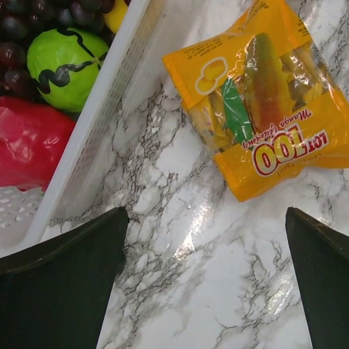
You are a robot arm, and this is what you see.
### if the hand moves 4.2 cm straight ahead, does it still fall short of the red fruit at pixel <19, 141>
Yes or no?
yes

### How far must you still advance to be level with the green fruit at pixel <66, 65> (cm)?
15.3 cm

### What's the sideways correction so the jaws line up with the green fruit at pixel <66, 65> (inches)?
left: 5.0 in

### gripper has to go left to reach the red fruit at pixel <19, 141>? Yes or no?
yes

